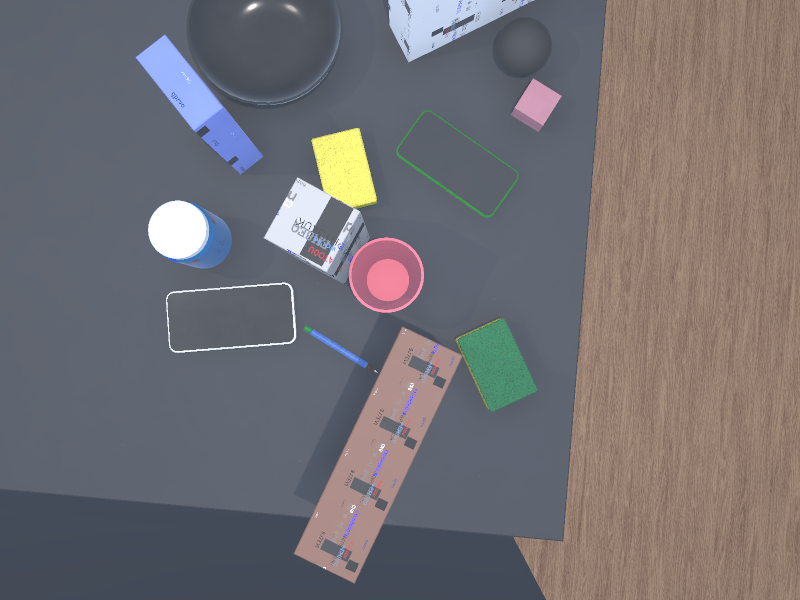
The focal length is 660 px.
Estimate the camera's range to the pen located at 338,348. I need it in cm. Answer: 81.4
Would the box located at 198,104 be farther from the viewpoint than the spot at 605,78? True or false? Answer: false
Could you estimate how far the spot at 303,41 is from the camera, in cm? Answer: 83.2
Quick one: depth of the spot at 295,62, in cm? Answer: 83.1
